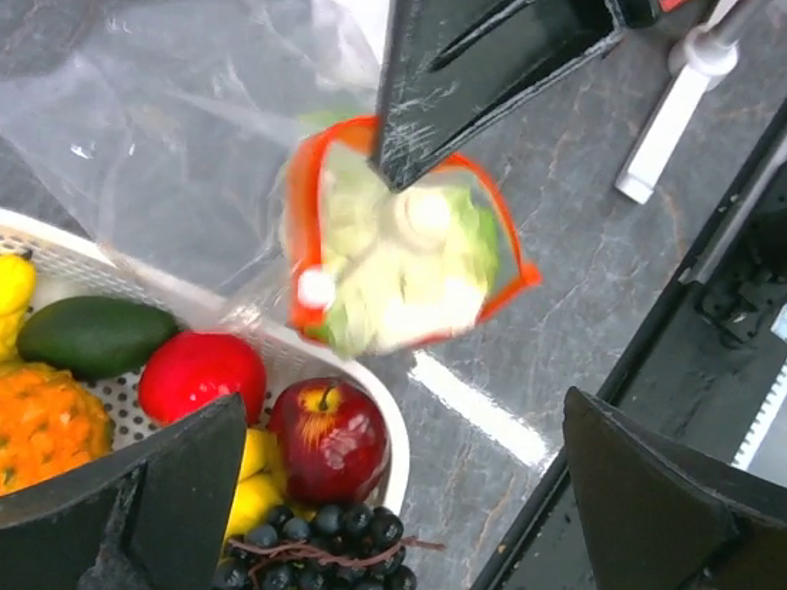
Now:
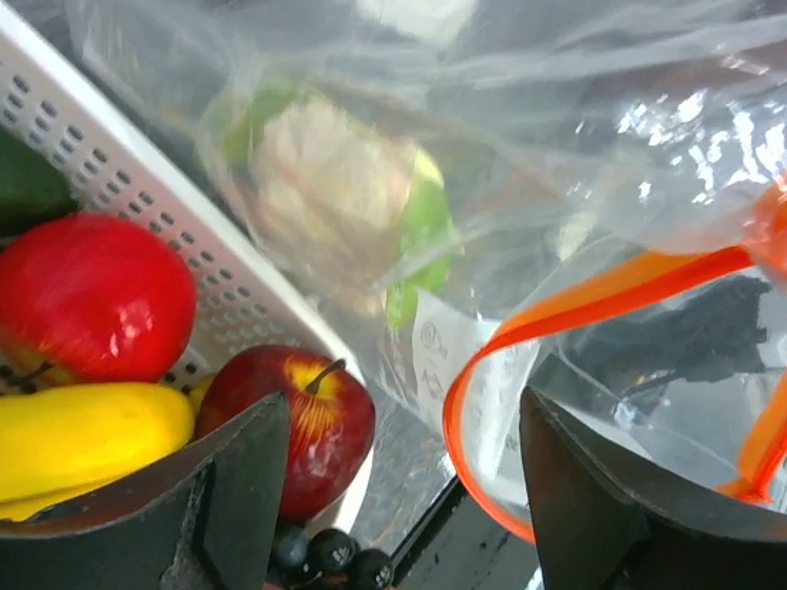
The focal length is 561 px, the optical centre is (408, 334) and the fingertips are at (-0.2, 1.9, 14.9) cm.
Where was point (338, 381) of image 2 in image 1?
[338, 396]
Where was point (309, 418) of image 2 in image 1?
[310, 427]
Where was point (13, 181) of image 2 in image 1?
[139, 331]
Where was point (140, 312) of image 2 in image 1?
[215, 384]
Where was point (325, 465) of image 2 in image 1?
[341, 458]
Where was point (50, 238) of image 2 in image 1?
[160, 356]
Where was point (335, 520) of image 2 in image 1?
[385, 497]
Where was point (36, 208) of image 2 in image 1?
[154, 342]
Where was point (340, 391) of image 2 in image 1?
[339, 403]
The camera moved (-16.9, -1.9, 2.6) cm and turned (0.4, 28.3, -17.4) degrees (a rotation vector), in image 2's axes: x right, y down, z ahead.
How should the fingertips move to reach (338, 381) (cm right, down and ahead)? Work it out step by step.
In image 1: (338, 396)
Lens distortion: small
Without the rotation = (338, 396) rotated by (-0.4, -28.3, 17.4) degrees = (-8, 336)
Parallax in x = -8 - 338 = -346 px
Pixels from centre = -8 - 408 = -416 px
Depth = (focal length · move right - pixels from centre · move ahead) / parallax = (561 · (-16.9) - (-416) · 2.6) / (-346) = (-9480.9 - (-1081.6)) / (-346) = -8399.3 / (-346) = 24.3 cm
Right of the camera = (x - centre x) · depth / focal length = (338 - 408) · 24.3 / 561 = -3.0 cm
Down from the camera = (y - centre y) · depth / focal length = (381 - 334) · 24.3 / 561 = 2.0 cm
Offset = (right, down, depth) - fingertips = (-3.0, 2.0, 24.3) - (-0.2, 1.9, 14.9) = (-2.8, 0.1, 9.4) cm
Between the fingers? no
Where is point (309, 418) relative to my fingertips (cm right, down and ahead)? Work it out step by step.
In image 1: (310, 427)
Lens distortion: small
Without the rotation = (310, 427) rotated by (-0.4, -28.3, 17.4) degrees = (-63, 364)
Parallax in x = -63 - 309 = -372 px
Pixels from centre = -63 - 408 = -471 px
Depth = (focal length · move right - pixels from centre · move ahead) / parallax = (561 · (-16.9) - (-471) · 2.6) / (-372) = (-9480.9 - (-1224.6)) / (-372) = -8256.3 / (-372) = 22.2 cm
Right of the camera = (x - centre x) · depth / focal length = (309 - 408) · 22.2 / 561 = -3.9 cm
Down from the camera = (y - centre y) · depth / focal length = (418 - 334) · 22.2 / 561 = 3.3 cm
Offset = (right, down, depth) - fingertips = (-3.9, 3.3, 22.2) - (-0.2, 1.9, 14.9) = (-3.7, 1.4, 7.3) cm
Between the fingers? no
